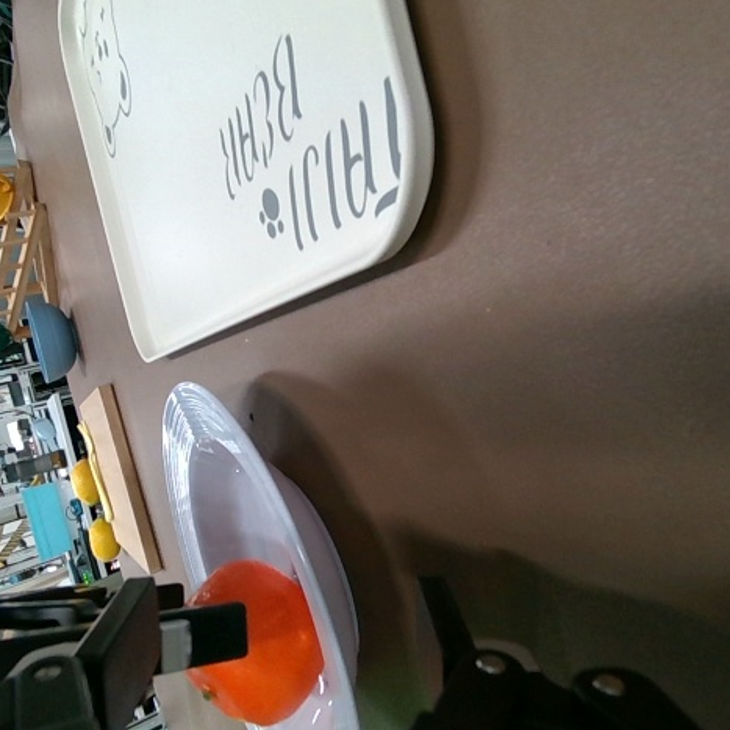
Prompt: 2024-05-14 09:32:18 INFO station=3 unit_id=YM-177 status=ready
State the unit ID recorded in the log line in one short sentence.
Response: The unit ID is YM-177.

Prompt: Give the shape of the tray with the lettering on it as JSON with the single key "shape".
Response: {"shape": "rounded rectangle"}

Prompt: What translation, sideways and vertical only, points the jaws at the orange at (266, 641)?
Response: 1.2 cm left, 5.5 cm down

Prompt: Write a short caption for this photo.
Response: Robot gripper over a fruit bowl

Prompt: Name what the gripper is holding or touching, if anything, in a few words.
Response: Possibly touching the orange-red fruit

